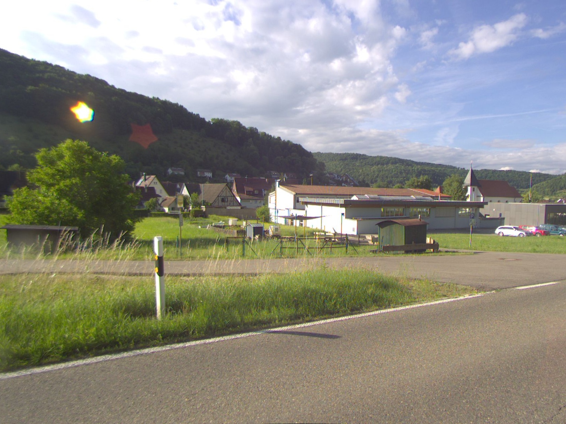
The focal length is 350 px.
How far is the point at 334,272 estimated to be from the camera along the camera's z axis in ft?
23.4

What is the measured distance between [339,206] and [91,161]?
33280 millimetres

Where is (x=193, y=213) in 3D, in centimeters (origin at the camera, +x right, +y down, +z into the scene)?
(-2028, 29, 8093)

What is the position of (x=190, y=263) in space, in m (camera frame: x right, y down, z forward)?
(-3.64, 1.98, 14.04)

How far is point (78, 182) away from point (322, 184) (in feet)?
178

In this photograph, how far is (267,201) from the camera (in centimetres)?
7900

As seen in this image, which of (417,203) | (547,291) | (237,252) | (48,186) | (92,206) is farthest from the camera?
(417,203)

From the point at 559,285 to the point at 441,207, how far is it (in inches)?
2269

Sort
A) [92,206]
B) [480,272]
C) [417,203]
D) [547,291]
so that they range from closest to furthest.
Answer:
[547,291] < [480,272] < [92,206] < [417,203]

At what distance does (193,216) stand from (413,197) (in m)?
44.5

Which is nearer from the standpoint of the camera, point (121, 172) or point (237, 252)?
point (237, 252)

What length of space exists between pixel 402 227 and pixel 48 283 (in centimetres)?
1669

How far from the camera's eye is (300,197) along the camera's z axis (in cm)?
6264

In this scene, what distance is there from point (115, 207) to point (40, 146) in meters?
7.88

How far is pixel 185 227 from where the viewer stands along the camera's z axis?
1797 inches

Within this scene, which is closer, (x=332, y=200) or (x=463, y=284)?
(x=463, y=284)

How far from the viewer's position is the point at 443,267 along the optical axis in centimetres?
1046

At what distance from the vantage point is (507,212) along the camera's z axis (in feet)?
249

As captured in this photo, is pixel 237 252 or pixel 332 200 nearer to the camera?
pixel 237 252

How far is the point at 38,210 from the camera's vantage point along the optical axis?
28.4m

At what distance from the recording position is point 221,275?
11320mm

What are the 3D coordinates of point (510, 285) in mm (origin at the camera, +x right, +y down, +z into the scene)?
(4810, 1486, 7053)

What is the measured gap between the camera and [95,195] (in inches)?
1216
